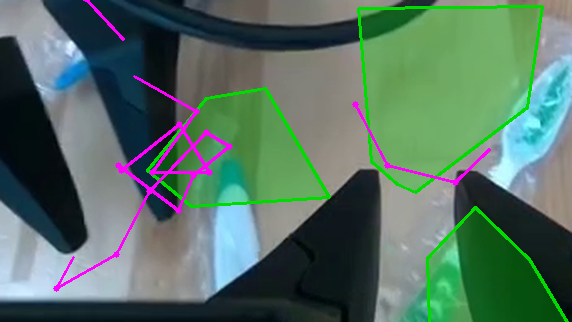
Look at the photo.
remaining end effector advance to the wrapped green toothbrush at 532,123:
1.8 inches
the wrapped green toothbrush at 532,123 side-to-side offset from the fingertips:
1.4 inches right
